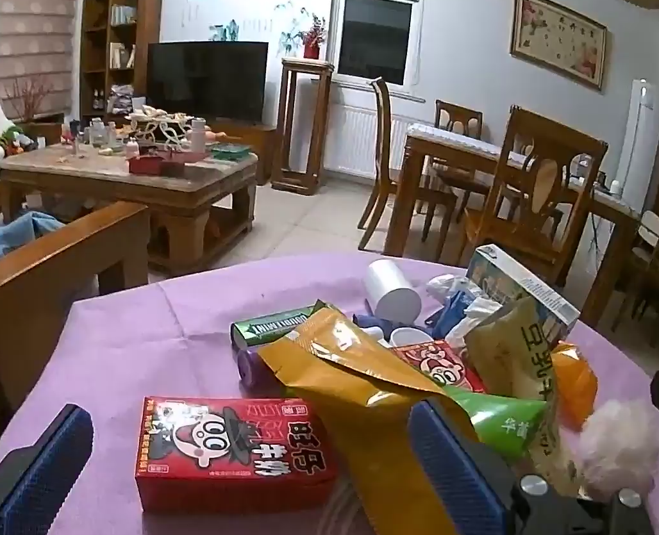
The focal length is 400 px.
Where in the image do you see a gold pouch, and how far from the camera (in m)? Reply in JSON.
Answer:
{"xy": [363, 386], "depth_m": 0.180}

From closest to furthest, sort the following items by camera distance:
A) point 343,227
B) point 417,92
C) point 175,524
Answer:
point 175,524 < point 343,227 < point 417,92

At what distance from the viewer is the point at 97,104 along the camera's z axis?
12.310 feet

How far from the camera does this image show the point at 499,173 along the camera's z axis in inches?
63.18

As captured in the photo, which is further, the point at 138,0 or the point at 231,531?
the point at 138,0

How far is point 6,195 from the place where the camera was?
2002mm

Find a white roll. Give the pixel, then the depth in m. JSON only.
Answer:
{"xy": [390, 289], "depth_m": 0.370}

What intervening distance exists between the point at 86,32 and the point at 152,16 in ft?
2.65

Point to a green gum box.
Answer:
(277,325)

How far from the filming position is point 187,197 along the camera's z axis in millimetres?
1726

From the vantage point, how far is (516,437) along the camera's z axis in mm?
173

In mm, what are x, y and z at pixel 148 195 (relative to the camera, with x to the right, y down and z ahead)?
(-851, -359, 1746)

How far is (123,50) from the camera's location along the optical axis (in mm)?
3532

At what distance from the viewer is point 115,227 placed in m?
0.95

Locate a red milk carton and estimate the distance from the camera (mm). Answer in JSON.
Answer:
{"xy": [235, 453], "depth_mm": 175}

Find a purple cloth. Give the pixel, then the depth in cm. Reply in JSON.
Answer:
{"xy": [131, 328], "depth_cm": 30.7}

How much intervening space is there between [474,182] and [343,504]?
10.358ft

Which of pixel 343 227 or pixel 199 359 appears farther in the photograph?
pixel 343 227

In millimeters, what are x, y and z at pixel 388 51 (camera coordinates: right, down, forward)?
(674, -2143, 3544)

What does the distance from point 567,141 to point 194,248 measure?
180.2 centimetres

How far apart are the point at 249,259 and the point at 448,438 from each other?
2.20 m

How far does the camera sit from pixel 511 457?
171mm
